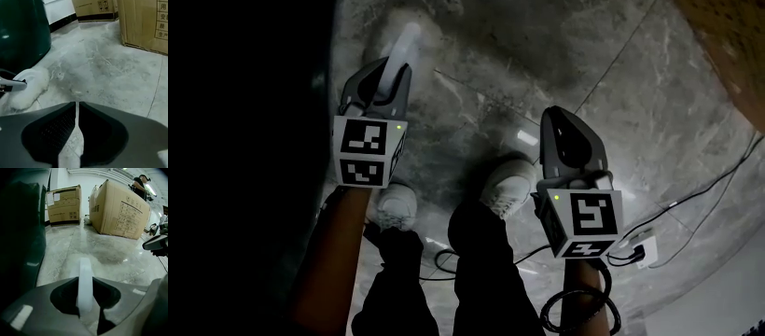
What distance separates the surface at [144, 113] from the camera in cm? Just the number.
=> 17.1
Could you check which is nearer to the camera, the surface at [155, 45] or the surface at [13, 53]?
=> surface at [155, 45]
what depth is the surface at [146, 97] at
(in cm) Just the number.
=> 18.8
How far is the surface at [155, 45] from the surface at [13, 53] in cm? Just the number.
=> 57.5
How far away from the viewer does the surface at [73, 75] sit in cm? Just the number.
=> 29.8
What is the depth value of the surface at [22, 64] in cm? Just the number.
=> 35.7
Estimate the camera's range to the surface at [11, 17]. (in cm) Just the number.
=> 20.7
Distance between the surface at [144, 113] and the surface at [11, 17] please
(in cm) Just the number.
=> 54.3
